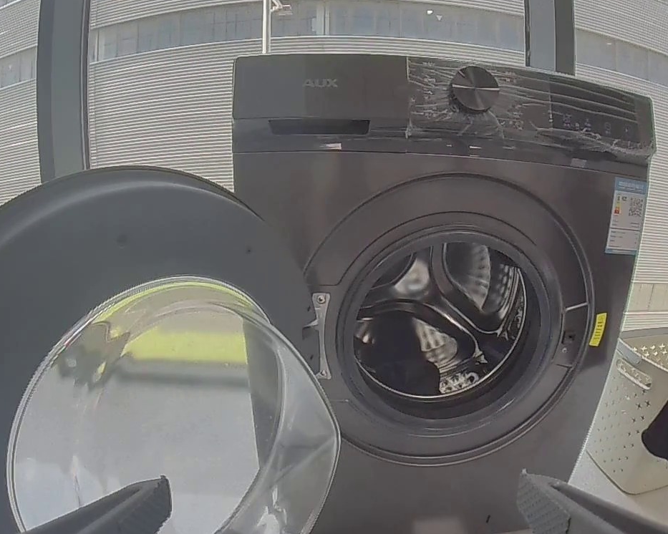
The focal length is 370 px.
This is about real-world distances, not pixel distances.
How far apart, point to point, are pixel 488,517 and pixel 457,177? 25.2 in
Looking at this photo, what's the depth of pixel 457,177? 17.9 in
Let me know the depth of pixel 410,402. 23.8 in
